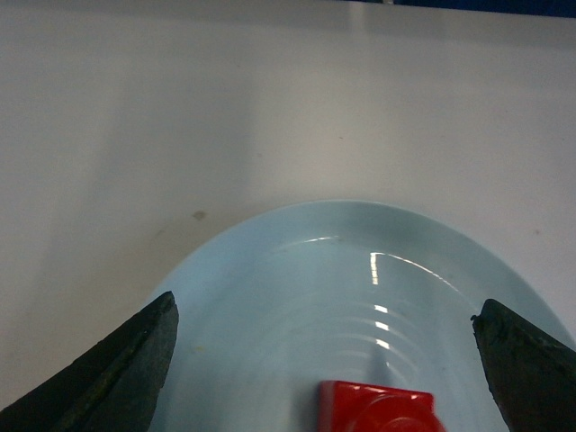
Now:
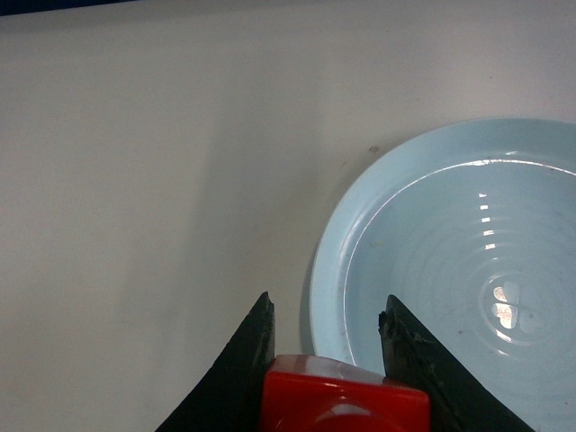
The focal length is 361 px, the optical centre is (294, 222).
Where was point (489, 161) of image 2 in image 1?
[338, 243]
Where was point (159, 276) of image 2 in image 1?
out of view
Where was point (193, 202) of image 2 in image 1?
out of view
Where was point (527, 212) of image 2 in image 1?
[374, 310]
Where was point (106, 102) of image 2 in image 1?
out of view
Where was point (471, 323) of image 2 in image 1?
out of view
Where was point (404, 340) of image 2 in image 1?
on the gripper
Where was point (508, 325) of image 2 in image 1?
out of view
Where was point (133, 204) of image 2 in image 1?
out of view
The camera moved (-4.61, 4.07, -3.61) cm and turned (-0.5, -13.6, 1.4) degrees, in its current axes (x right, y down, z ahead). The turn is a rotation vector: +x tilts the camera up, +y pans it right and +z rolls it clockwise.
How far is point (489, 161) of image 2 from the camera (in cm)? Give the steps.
Same point in image 1: (338, 243)
Lens distortion: small
Corrected for the turn = (338, 243) rotated by (0.5, 13.6, -1.4) degrees = (430, 239)
Shift in y = 239 - 161 = 78 px
Pixels from centre = 239 - 222 = 17 px
Depth = (focal length * move down - pixels from centre * move ahead) / shift = (361 * 4.07 - 17 * (-3.61)) / 78 = (1469.27 - (-61.37)) / 78 = 1530.64 / 78 = 19.6 cm
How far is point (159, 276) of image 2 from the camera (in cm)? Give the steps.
Same point in image 1: out of view, so can't triangulate
Depth ≈ 20.5 cm
